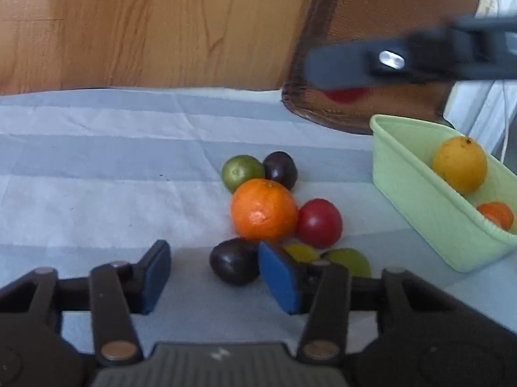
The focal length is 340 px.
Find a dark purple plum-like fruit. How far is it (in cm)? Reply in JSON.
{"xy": [280, 170], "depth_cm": 22.9}
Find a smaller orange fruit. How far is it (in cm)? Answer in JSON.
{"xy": [496, 214], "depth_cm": 23.0}
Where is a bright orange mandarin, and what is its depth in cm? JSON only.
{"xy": [264, 210], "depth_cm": 17.8}
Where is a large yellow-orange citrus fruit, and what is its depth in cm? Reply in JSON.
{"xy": [459, 164], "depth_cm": 27.1}
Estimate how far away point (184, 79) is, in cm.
38.9
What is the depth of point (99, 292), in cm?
8.0
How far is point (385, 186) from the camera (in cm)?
26.6
